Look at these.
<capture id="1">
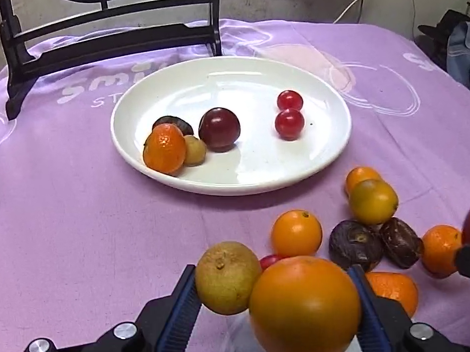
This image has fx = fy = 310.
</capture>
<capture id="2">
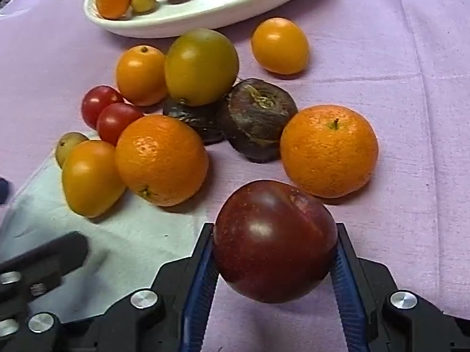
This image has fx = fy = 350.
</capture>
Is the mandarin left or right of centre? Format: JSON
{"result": "right"}

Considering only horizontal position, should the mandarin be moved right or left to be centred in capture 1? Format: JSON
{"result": "right"}

